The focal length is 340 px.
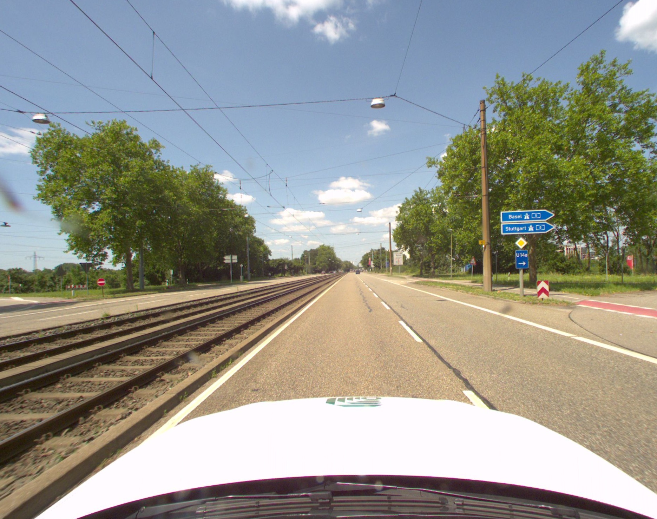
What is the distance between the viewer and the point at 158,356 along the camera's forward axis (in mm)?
6965

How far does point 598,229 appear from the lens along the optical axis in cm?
2103

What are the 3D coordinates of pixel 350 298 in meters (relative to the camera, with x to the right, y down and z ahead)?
(1.29, 2.10, 18.55)

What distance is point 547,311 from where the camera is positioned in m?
11.2

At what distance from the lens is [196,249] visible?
150ft

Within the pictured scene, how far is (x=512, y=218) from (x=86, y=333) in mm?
17753

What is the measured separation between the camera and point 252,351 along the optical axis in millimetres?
6551

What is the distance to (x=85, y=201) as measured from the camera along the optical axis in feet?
115

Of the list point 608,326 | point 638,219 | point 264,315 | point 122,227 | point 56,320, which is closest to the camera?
point 608,326

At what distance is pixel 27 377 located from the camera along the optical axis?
5.68 m

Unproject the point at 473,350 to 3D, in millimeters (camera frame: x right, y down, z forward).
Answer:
(2697, 1658, 6088)

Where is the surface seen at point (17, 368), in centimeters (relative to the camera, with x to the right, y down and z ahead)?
(-505, 176, 585)

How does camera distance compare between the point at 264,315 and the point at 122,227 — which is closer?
the point at 264,315

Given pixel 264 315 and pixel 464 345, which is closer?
pixel 464 345

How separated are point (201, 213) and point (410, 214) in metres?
28.0

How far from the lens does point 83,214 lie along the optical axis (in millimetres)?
32958

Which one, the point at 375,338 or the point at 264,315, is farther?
the point at 264,315

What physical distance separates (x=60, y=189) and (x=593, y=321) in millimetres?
43347

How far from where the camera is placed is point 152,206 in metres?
33.8

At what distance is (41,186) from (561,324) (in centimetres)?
4341

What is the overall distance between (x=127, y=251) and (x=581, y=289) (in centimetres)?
3986

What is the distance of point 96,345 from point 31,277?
67106 mm

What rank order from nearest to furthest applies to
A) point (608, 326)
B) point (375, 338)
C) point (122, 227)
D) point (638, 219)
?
point (375, 338), point (608, 326), point (638, 219), point (122, 227)
